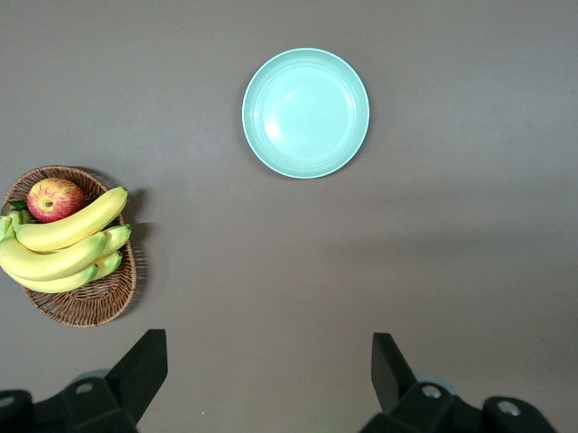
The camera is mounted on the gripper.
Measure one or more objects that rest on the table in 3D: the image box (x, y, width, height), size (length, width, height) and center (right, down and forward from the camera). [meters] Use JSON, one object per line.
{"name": "turquoise plate", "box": [242, 48, 127, 131], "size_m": [0.195, 0.195, 0.020], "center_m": [0.026, -0.162, 0.562]}

